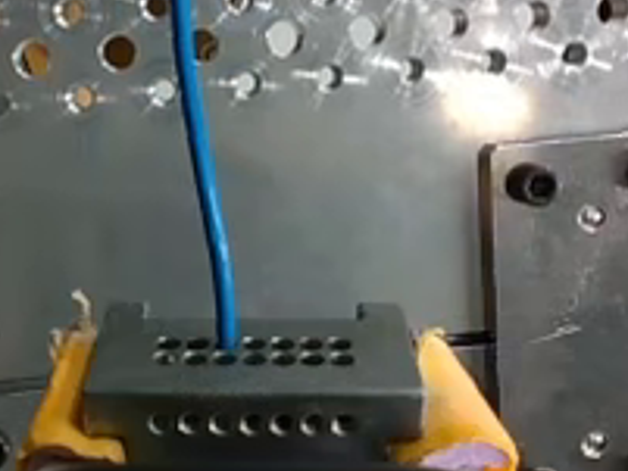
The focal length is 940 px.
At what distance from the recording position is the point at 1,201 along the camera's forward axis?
221mm

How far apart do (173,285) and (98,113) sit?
0.046 meters

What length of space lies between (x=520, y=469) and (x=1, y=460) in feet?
0.438

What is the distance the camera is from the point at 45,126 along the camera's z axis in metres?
0.219

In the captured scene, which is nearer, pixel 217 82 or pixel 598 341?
pixel 217 82

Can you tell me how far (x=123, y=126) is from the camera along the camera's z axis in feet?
0.728

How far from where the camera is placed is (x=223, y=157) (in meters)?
0.227

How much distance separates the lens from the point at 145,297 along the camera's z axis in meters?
0.231

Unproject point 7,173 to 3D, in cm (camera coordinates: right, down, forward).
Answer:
(-7.3, -1.5, 22.0)

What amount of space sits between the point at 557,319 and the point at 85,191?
0.122 m

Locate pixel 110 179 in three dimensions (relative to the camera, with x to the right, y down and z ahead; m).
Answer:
(-0.049, -0.014, 0.224)

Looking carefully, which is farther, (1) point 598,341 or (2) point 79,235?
(1) point 598,341

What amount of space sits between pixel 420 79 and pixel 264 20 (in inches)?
1.60

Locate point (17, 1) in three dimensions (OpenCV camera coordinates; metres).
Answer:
(-0.068, -0.054, 0.213)

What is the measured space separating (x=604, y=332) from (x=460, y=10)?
0.292ft

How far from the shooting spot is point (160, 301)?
0.759 ft

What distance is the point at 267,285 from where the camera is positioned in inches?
9.24

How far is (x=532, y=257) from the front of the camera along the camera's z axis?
0.786 ft

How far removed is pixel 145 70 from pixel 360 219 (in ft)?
0.211

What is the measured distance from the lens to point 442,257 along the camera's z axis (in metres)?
0.241
